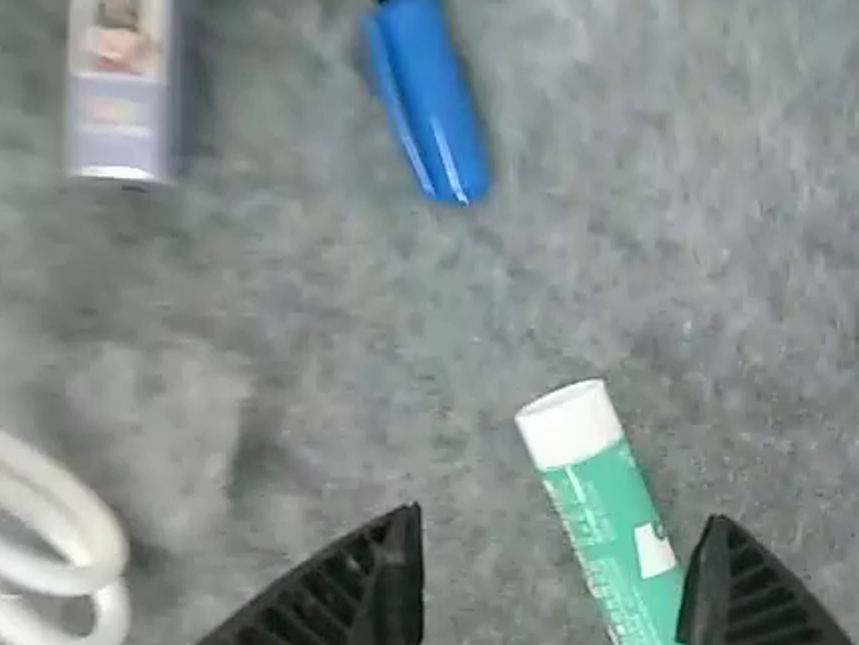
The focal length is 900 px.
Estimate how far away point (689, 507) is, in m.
0.201
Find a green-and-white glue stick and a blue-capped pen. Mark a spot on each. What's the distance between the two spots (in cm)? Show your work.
Green-and-white glue stick: at (613, 553), depth ≈ 18.3 cm
Blue-capped pen: at (425, 93), depth ≈ 17.4 cm
Difference across the image ≈ 9.8 cm
Depth difference = 18.3 - 17.4 = 0.9 cm
Total distance = √(difference across the image² + depth difference²) = √(9.8² + 0.9²) = 9.8 cm
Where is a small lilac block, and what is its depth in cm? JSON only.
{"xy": [125, 43], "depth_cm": 16.6}
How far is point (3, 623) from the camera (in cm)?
17.5
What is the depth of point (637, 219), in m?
0.195
